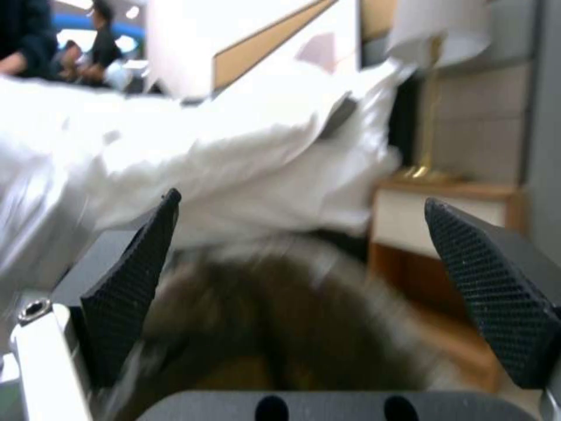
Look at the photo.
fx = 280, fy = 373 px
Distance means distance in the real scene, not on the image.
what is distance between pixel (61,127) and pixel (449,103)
Roughly 1.169 metres
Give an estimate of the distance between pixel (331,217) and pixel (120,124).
Roughly 0.599 metres
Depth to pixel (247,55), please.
Roughly 2.017 metres
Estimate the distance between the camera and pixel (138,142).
Roughly 0.508 metres
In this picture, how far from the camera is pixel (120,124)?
Roughly 0.507 metres
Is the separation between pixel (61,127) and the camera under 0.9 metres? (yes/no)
Yes
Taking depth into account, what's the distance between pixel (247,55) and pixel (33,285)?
Roughly 1.793 metres
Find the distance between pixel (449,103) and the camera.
Roughly 1.065 metres
